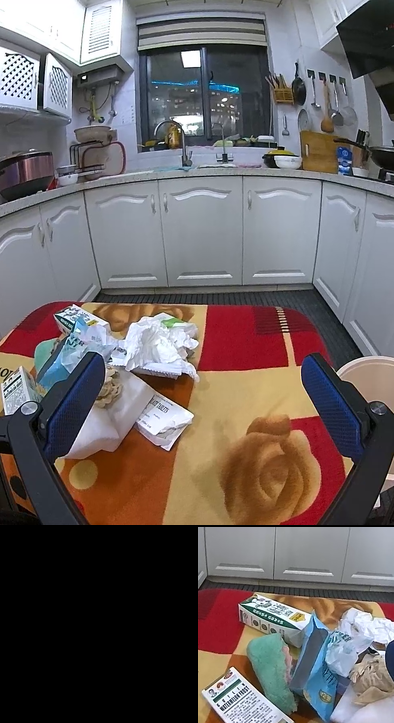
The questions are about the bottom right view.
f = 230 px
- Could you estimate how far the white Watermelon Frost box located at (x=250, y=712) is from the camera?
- 22.3 cm
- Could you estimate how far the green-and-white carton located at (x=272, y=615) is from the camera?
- 34.8 cm
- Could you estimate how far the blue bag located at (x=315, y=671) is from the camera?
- 23.3 cm
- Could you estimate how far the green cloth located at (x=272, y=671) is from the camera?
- 25.9 cm
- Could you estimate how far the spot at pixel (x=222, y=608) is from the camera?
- 41.5 cm
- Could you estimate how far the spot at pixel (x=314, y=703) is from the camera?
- 23.3 cm
